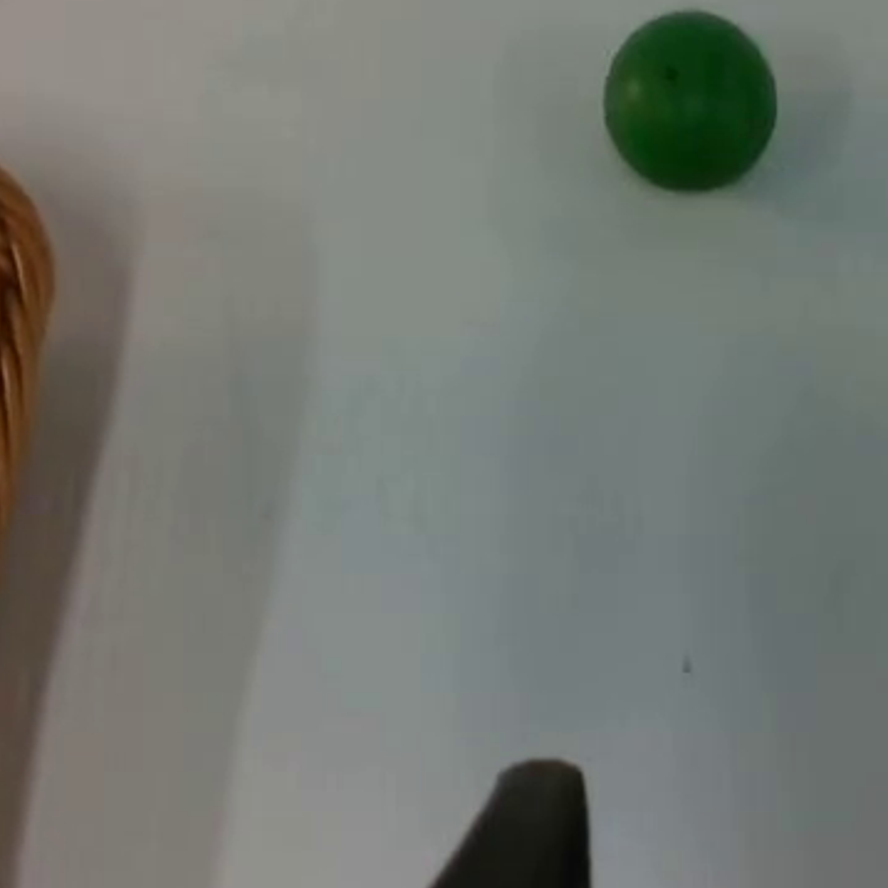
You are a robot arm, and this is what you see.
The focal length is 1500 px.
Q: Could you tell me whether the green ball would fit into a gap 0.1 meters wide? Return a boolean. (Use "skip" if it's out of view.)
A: True
